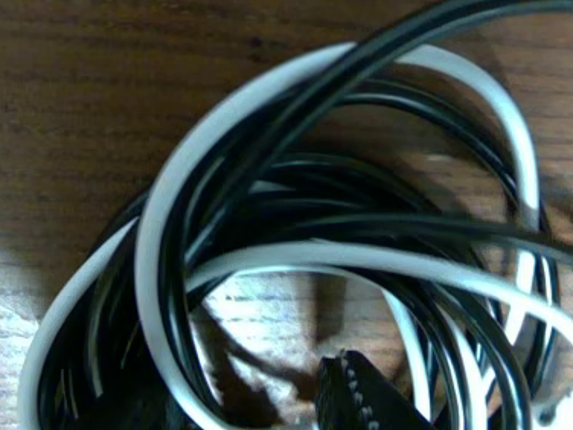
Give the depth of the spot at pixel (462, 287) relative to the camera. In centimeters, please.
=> Maybe 8.7 cm.
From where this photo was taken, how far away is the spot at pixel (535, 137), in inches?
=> 3.7 in, roughly.
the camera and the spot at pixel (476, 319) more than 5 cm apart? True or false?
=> True.
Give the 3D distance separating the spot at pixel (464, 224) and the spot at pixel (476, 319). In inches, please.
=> Straight line: 0.7 in.
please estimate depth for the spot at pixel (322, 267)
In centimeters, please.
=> 8.8 cm, roughly.
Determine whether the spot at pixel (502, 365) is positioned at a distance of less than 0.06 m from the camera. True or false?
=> False.
